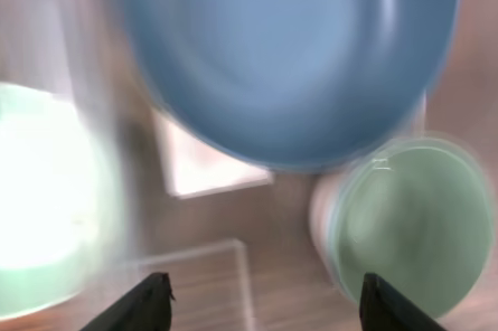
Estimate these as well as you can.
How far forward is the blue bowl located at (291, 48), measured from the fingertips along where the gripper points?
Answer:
Roughly 200 millimetres ahead of the tips.
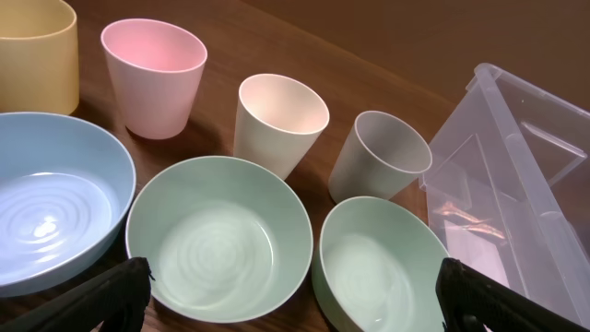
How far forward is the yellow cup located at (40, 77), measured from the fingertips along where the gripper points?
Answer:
Roughly 151 millimetres ahead of the tips.
